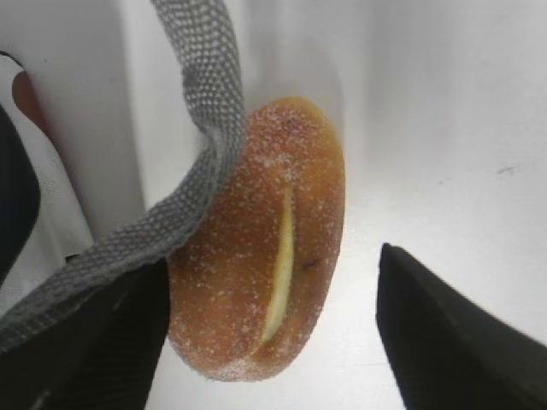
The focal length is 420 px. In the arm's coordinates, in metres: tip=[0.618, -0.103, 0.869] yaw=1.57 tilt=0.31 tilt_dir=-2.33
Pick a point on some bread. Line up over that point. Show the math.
Bread: pixel (266, 257)
Spot straight below the gripper: (277, 266)
Gap right in the picture ≈ -0.003 m
Gap up in the picture ≈ 0.003 m
Picture right, in the arm's axes = (cos(yaw), sin(yaw)) = (cos(1.57), sin(1.57)) = (0.001, 1.000)
Picture up, in the arm's axes = (-sin(yaw), cos(yaw)) = (-1.000, 0.001)
Move = gap right × picture right + gap up × picture up = -0.003 × (0.001, 1.000) + 0.003 × (-1.000, 0.001) = (-0.003, -0.003) m
Goal = tip + move = (0.618, -0.103) + (-0.003, -0.003) = (0.615, -0.106) m
Length of the move = √((-0.003)² + (-0.003)²) = 0.004 m
Already lined up (within 0.02 m)? 0.004 < 0.02, so yes
